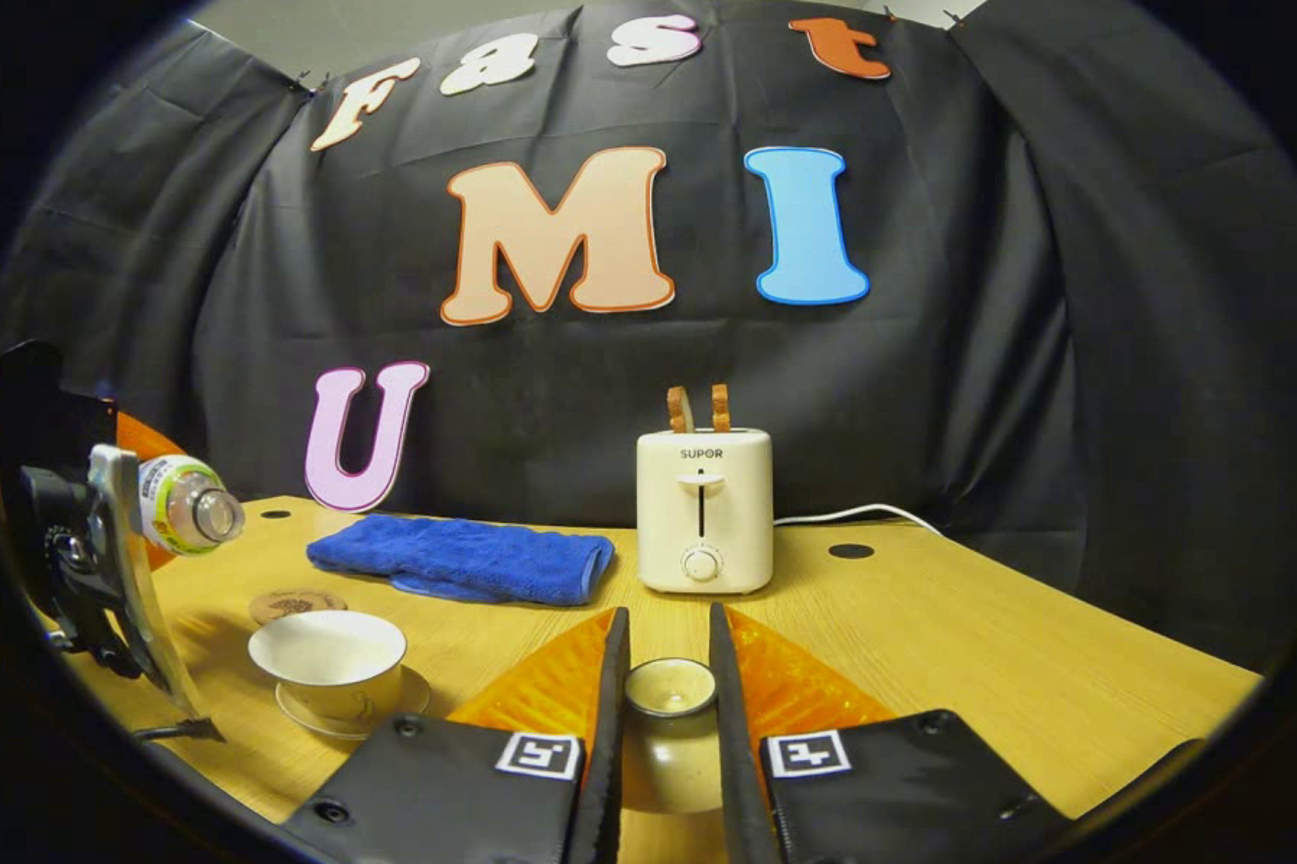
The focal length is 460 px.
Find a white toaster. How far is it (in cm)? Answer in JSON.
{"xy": [702, 470], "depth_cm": 41.3}
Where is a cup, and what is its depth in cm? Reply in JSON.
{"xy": [669, 727], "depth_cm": 9.3}
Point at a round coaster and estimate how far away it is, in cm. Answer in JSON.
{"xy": [304, 600], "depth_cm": 29.7}
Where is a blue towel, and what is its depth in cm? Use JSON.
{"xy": [464, 561], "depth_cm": 42.0}
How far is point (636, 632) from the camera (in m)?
0.35
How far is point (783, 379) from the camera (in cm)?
68.4
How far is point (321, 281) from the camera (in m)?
0.78
